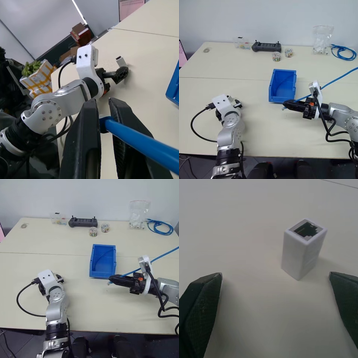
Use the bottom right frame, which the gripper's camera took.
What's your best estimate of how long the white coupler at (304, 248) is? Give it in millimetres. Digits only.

38

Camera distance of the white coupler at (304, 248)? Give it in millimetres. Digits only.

87

